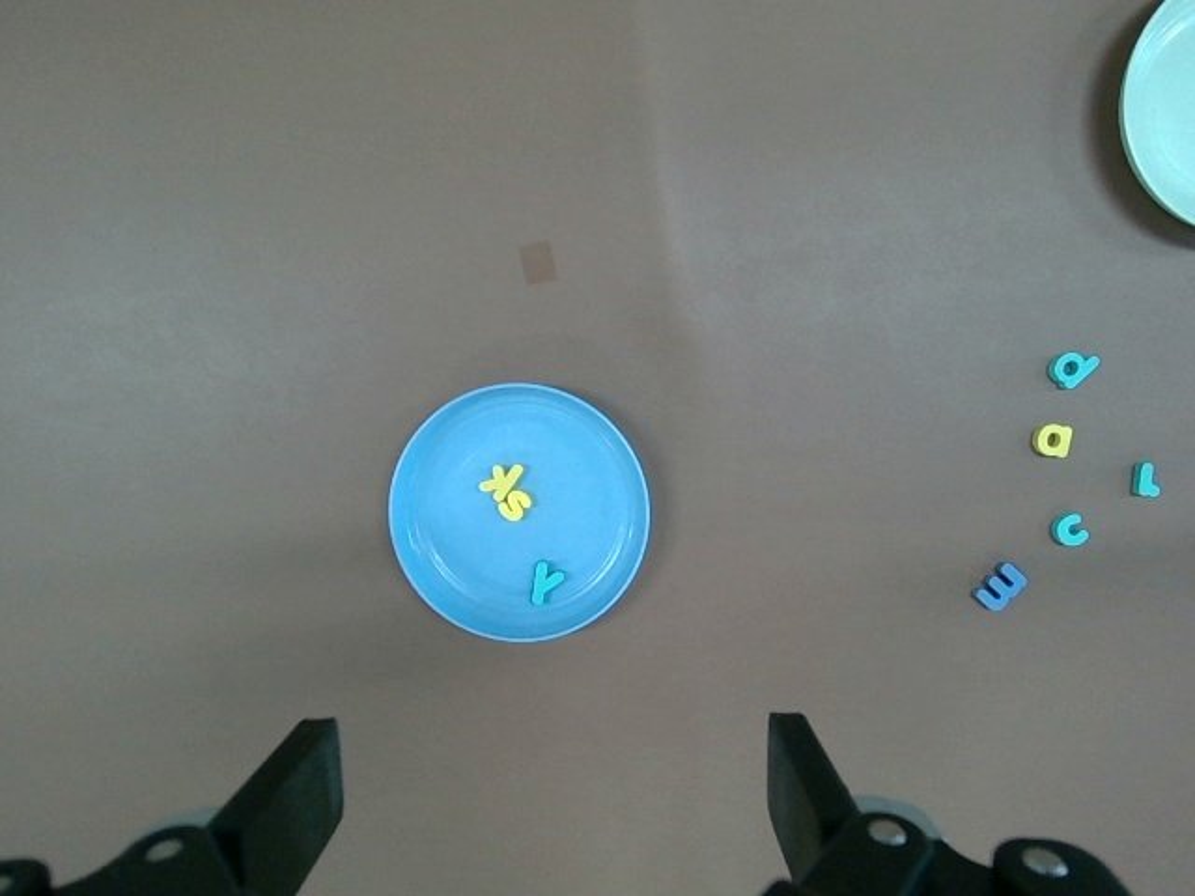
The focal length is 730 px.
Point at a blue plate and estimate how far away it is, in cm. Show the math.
Pixel: (512, 570)
Edge pixels: (389, 512), (648, 512)
Size in pixels = 648 − 389 = 259 px
Physical size ≈ 19.6 cm
Distance from the camera = focal length × physical size / size in pixels = 730 × 19.6 / 259 = 55.2 cm
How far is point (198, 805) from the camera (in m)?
0.602
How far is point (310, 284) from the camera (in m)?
0.556
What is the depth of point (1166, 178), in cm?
51.7
